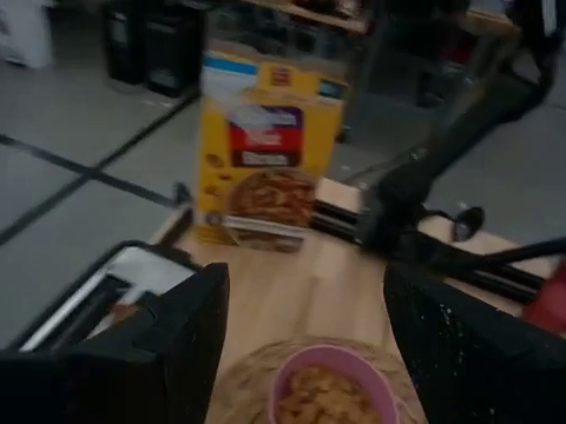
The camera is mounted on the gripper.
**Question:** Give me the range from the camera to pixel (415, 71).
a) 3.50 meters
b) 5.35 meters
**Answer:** a) 3.50 meters

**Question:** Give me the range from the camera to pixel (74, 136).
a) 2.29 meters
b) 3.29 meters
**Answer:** a) 2.29 meters

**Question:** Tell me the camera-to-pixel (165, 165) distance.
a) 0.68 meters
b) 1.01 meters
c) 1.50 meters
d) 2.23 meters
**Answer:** d) 2.23 meters

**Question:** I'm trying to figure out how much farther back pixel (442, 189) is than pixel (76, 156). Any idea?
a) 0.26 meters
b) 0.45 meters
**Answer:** b) 0.45 meters

